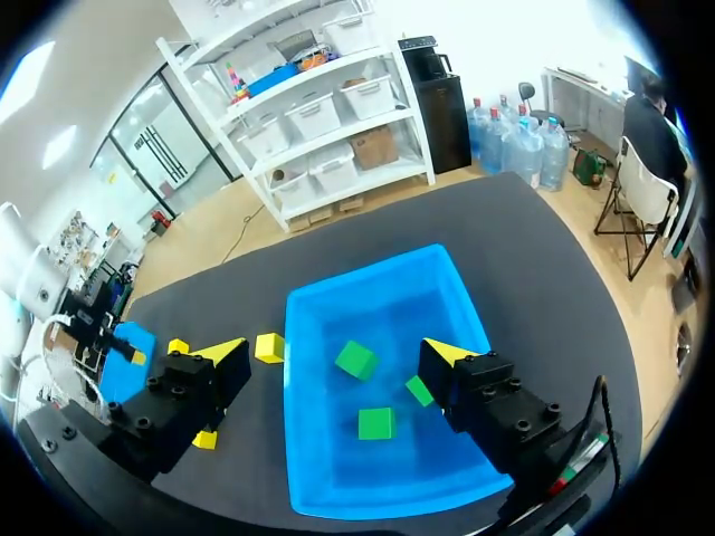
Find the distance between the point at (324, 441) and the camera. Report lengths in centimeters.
Approx. 18.8 cm.
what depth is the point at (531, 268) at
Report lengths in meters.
Approx. 0.221 m.
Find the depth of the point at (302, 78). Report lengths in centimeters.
Approx. 97.0 cm.
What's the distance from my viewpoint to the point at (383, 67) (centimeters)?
Approx. 124.8 cm.
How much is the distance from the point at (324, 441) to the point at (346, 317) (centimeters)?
Approx. 14.9 cm.
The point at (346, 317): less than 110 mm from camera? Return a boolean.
False
